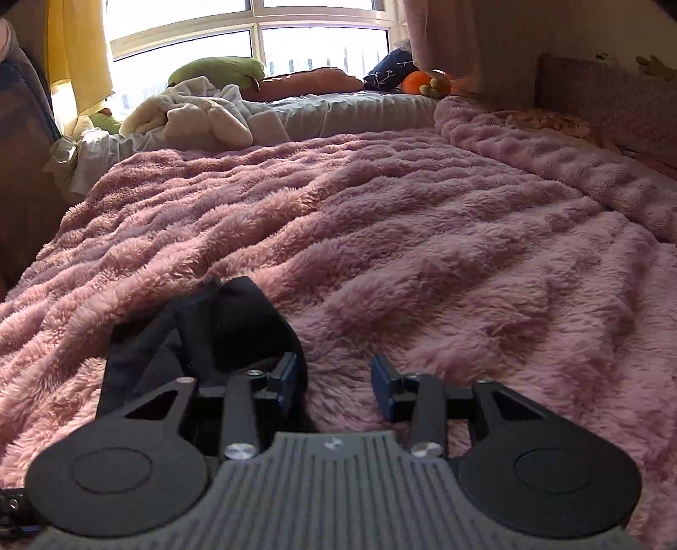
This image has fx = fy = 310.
Which one is less deep in the scene, the blanket at pixel (x=423, y=236) or the green cushion at pixel (x=216, y=70)? Format: JSON
=> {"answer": "blanket"}
Tell me the distance from the viewpoint to the orange plush toy at pixel (x=423, y=83). Measure in centimetres. Format: JSON
=> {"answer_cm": 100.4}
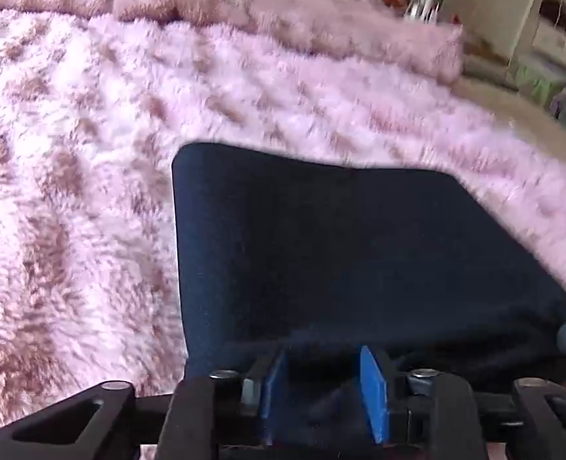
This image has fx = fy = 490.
Which one is less deep in the scene, the point at (x=96, y=289) or the point at (x=42, y=335)? Format: JSON
=> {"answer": "point at (x=42, y=335)"}
Tell me the distance from the viewpoint to the point at (x=6, y=366). Measure in centimetres. Format: JSON
=> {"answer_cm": 20.0}
